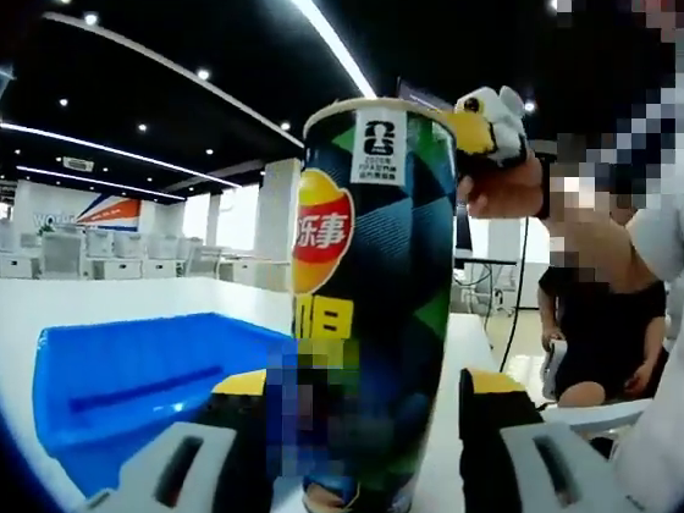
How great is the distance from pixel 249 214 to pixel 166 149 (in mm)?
2383

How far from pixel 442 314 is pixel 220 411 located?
3.29 inches

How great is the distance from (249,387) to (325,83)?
10.731ft

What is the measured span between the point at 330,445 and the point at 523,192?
29.2 centimetres

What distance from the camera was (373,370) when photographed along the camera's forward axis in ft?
0.241

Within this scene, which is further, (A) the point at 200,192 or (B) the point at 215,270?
(A) the point at 200,192

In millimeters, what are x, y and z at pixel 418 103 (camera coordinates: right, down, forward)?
(266, -559, 787)

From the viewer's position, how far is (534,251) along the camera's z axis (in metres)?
3.571

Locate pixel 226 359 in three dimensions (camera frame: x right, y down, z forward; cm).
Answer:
(-13.7, 12.0, 26.3)

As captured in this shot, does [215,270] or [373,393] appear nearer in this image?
[373,393]

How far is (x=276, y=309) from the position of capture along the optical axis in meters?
0.660

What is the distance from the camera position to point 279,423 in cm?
7.8

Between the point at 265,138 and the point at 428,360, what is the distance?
4574 mm

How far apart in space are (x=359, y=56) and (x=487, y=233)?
346.5cm

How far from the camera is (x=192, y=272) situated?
2.374 metres

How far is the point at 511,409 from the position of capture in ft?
0.204

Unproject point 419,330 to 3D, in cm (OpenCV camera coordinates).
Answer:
(2.4, 2.3, 7.6)

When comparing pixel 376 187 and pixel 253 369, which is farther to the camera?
pixel 253 369

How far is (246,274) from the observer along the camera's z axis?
3.069 m

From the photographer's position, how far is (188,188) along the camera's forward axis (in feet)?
18.132

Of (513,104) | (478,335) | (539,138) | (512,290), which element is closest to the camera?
(513,104)

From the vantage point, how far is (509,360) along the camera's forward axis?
6.296ft

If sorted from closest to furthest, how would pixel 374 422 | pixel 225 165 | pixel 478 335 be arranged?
pixel 374 422, pixel 478 335, pixel 225 165
